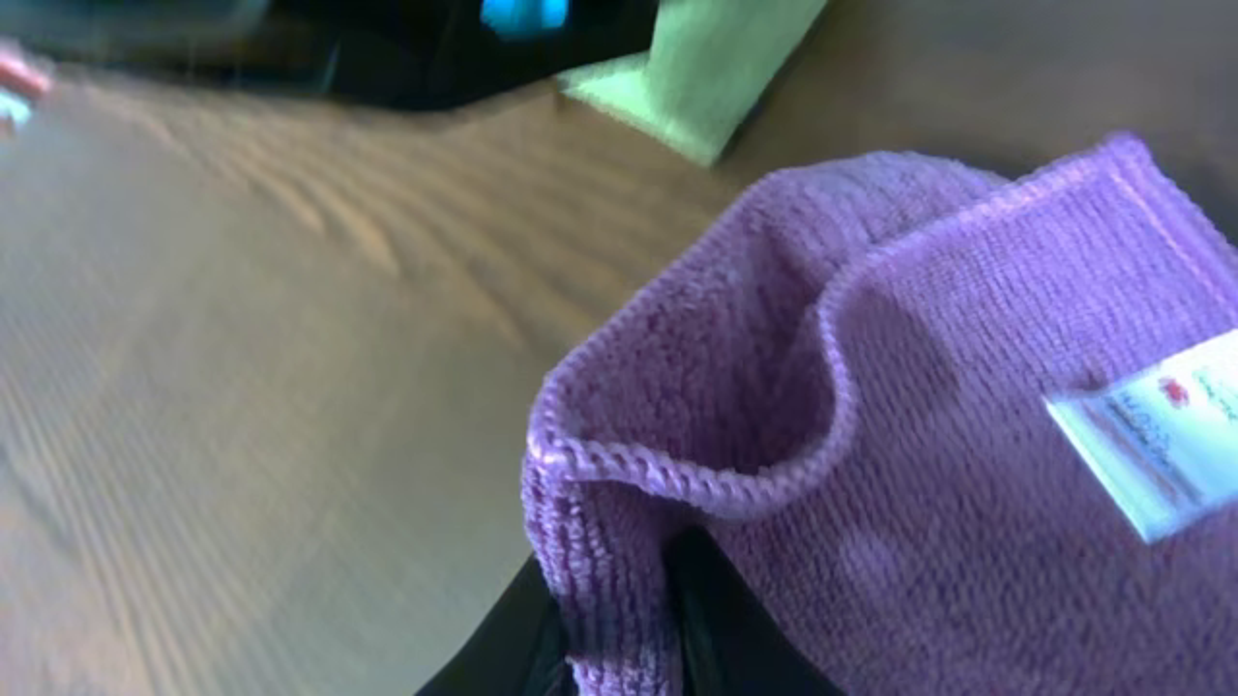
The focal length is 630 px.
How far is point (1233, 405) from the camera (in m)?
0.119
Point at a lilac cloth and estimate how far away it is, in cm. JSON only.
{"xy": [848, 335], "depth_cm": 14.0}
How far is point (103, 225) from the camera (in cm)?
38.6
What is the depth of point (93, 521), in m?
0.282
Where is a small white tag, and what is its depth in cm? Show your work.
Position in the image: (1149, 428)
Opposite edges: (1143, 372), (1197, 517)
Size in the image = √((1197 − 1143)² + (517 − 372)²) = 155 px
Actual size ≈ 2.8 cm
Depth = focal length × actual size ÷ size in the image = 630 × 2.8 ÷ 155 = 11.4 cm
